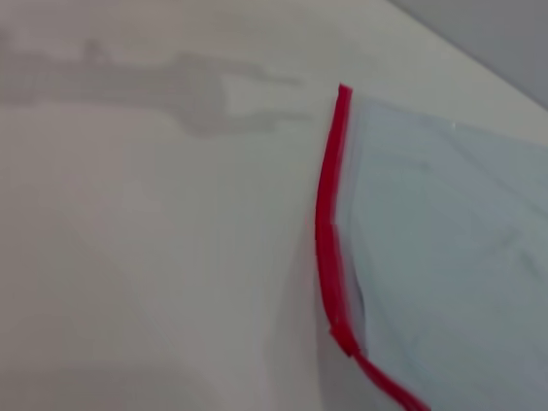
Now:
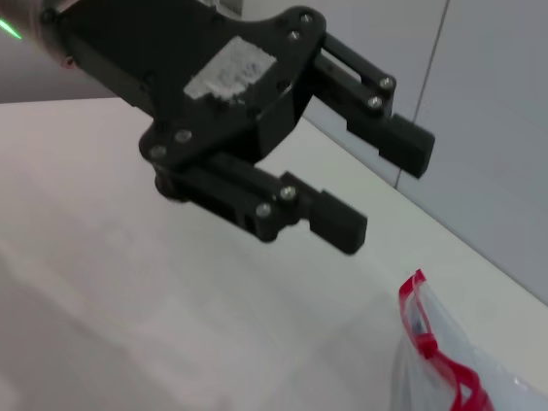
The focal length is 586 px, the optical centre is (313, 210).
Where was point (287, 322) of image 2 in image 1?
[229, 97]
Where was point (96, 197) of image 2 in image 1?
out of view
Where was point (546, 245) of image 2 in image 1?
[527, 21]
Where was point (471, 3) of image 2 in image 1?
out of view
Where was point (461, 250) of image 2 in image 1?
[430, 40]
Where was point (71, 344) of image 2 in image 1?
out of view
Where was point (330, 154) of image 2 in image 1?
out of view
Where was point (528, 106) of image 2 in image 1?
out of view
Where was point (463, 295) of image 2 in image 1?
[432, 81]
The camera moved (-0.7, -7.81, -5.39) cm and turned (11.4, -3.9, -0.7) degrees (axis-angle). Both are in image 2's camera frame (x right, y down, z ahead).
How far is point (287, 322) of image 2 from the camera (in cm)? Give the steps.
Match in image 1: (229, 97)
Lens distortion: small
With the camera's turn undone = (229, 97) rotated by (-11.4, 3.9, 0.7) degrees = (271, 215)
Parallax in y = 215 - 322 = -107 px
Pixels from centre = 215 - 210 = 5 px
Depth = (focal length * move down - pixels from centre * move ahead) / parallax = (586 * (-7.81) - 5 * (-5.39)) / (-107) = (-4576.66 - (-26.95)) / (-107) = -4549.71 / (-107) = 42.5 cm
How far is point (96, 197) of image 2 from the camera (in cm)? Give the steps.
Match in image 1: out of view, so can't triangulate
Depth by eye ~ 51.9 cm
